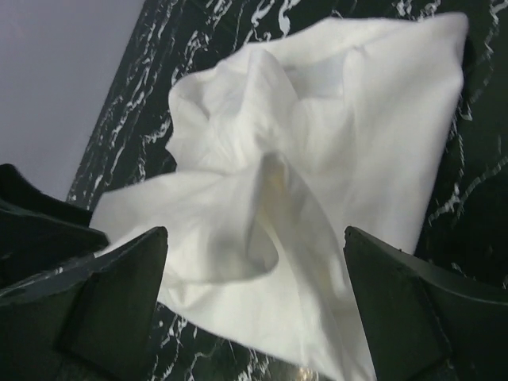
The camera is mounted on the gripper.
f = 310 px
Along the tool axis, the cloth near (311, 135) sits beyond the tool tip by 9.7 centimeters.
Compared with the jaws, the cloth is off to the right.
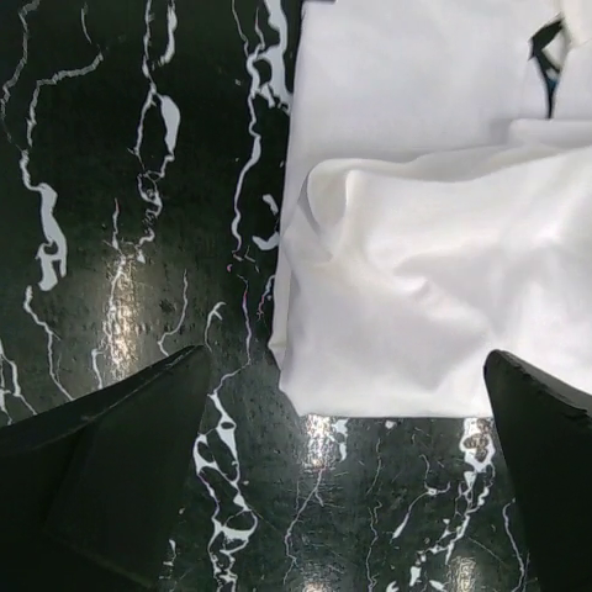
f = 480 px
Along the tool axis, the cloth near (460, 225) sits beyond the tool tip by 11.8 centimeters.
Compared with the jaws, the cloth is off to the right.
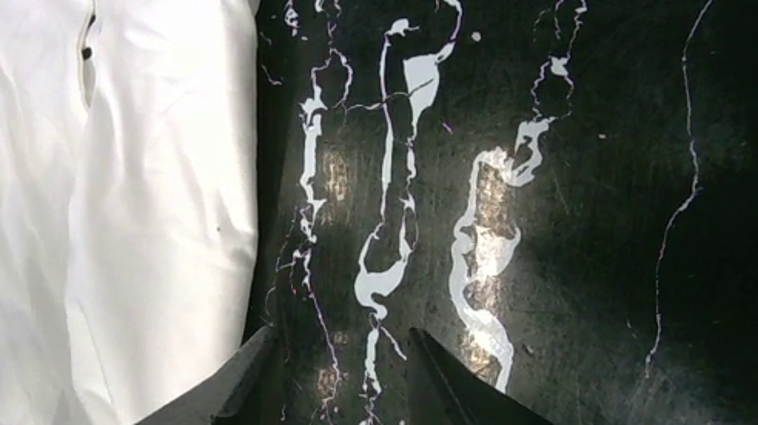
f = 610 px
Along the tool axis, the white cloth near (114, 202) sits beyond the tool tip by 12.0 centimeters.
Compared with the jaws, the white cloth is off to the left.
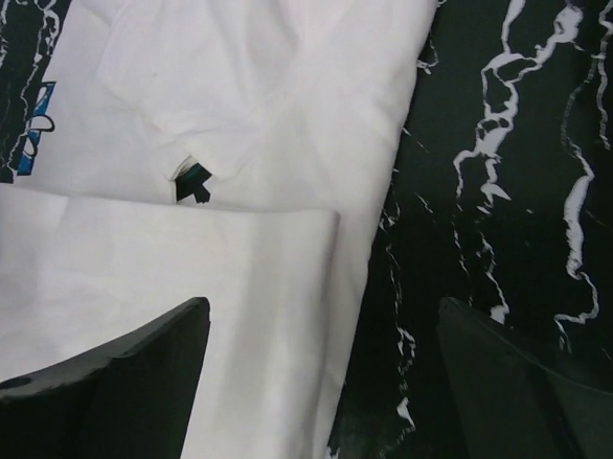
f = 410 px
Along the tool axis, the cloth near (68, 288) sits beyond the tool tip by 5.9 centimeters.
Compared with the jaws, the cloth near (68, 288) is off to the left.
